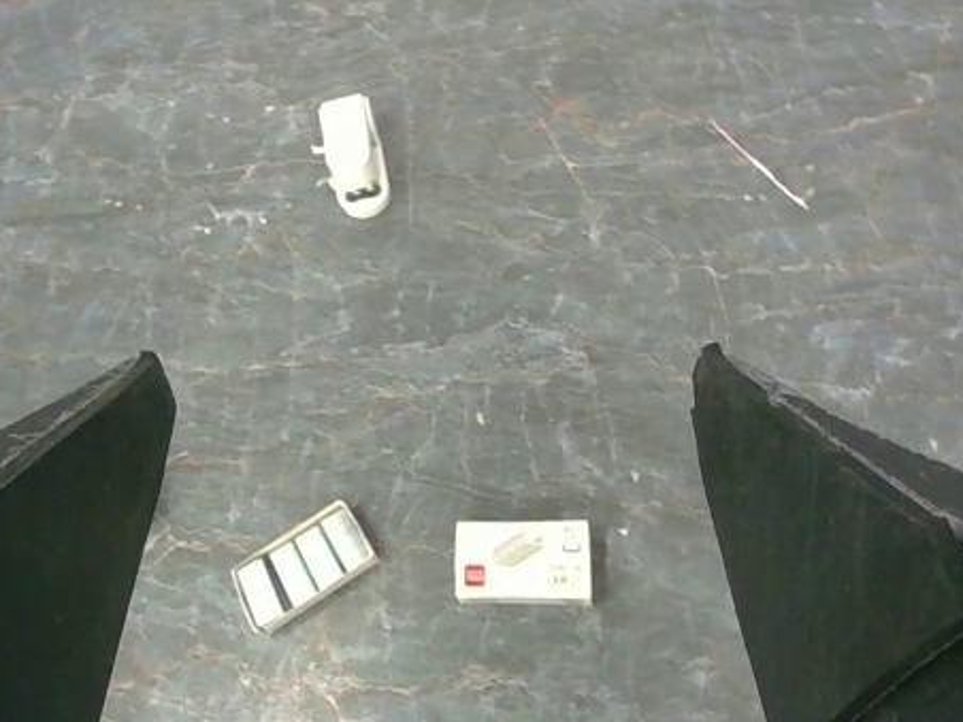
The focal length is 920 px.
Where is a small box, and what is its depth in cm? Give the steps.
Location: (520, 556)
Edges: (454, 562), (591, 562)
Apparent span = 591 − 454 = 137 px
True span ≈ 5.4 cm
Depth = focal length × true span / apparent span = 920 × 5.4 / 137 = 36.3 cm
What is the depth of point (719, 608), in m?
0.362
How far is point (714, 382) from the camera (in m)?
0.141
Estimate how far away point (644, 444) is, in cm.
39.9
